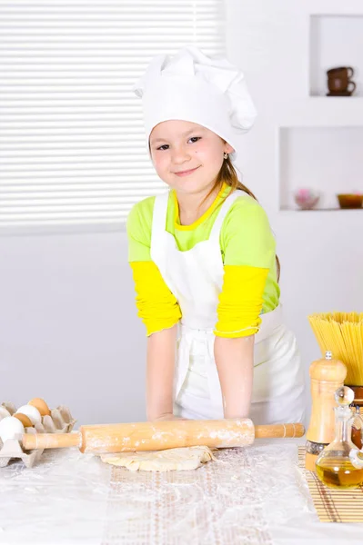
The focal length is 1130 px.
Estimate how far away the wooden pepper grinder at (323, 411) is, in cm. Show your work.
Edge pixels: (319, 358), (313, 472)
Actual size ~ 15.9 cm
Size in the image = sqrt((319 - 313)**2 + (472 - 358)**2) = 114 px
Distance from the camera = focal length * actual size / size in the image = 1130 * 15.9 / 114 = 157.6 cm
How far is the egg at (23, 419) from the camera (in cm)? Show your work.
Edge pixels: (16, 413), (30, 426)
Actual size ~ 3.0 cm
Size in the image = sqrt((30 - 16)**2 + (426 - 413)**2) = 19 px
Distance from the camera = focal length * actual size / size in the image = 1130 * 3.0 / 19 = 178.4 cm
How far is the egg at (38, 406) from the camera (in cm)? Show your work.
Edge pixels: (32, 398), (50, 415)
Actual size ~ 3.8 cm
Size in the image = sqrt((50 - 32)**2 + (415 - 398)**2) = 25 px
Distance from the camera = focal length * actual size / size in the image = 1130 * 3.8 / 25 = 171.8 cm
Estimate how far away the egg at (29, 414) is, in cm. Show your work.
Edge pixels: (18, 408), (40, 421)
Actual size ~ 4.0 cm
Size in the image = sqrt((40 - 18)**2 + (421 - 408)**2) = 26 px
Distance from the camera = focal length * actual size / size in the image = 1130 * 4.0 / 26 = 173.8 cm
